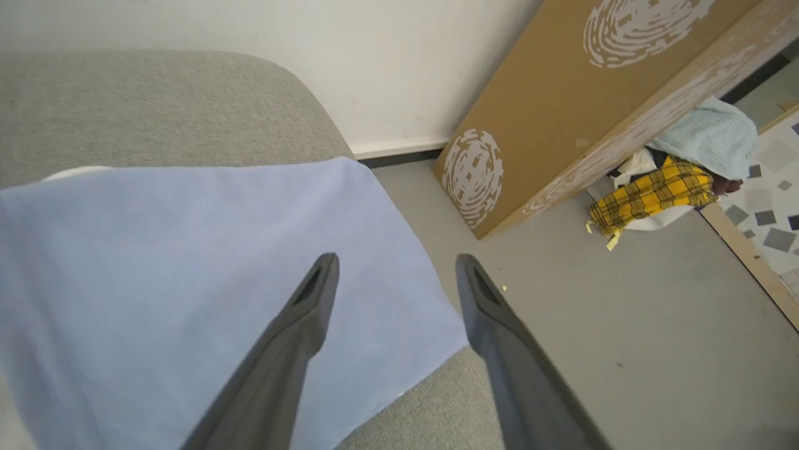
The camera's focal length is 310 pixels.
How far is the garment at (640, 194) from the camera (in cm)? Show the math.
True size ~ 40.6 cm
Endpoints: (588, 211), (710, 173)
Size in the image = sqrt((710 - 588)**2 + (211 - 173)**2) = 128 px
Depth = focal length * true size / size in the image = 310 * 40.6 / 128 = 98.3 cm
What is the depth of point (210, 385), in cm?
15.6
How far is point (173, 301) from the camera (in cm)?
17.0
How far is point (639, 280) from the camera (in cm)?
101.3
